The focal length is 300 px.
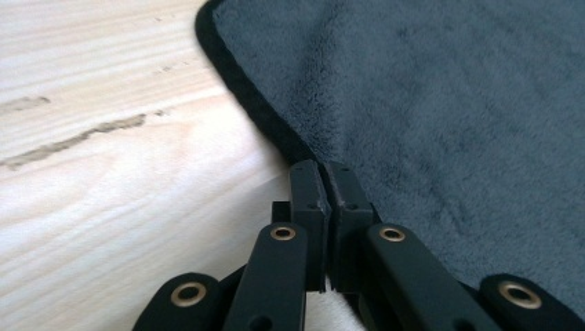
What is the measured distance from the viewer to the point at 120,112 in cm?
12.3

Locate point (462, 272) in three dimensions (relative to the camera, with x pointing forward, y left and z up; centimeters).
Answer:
(9.8, -5.6, -3.5)

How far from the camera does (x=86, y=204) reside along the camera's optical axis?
10.4 centimetres

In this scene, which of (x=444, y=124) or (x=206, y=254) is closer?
(x=206, y=254)

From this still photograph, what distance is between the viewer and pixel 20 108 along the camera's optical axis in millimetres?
116

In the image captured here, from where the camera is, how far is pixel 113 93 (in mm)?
126

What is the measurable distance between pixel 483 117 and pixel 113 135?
17.3 cm

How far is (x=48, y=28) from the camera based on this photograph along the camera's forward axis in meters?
0.14

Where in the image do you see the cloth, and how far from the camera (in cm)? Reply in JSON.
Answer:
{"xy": [447, 104], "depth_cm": 15.3}

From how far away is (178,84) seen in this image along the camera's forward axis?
0.440ft

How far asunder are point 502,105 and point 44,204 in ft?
0.70

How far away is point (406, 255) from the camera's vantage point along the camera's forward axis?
0.06 metres

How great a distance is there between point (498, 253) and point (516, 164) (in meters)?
0.06

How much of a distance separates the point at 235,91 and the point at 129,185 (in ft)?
0.20

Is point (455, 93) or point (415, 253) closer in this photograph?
point (415, 253)

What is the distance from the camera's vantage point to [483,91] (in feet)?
0.55

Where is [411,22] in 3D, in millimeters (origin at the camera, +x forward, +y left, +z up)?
(181, -73, 87)

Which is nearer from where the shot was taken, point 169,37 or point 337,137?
point 337,137
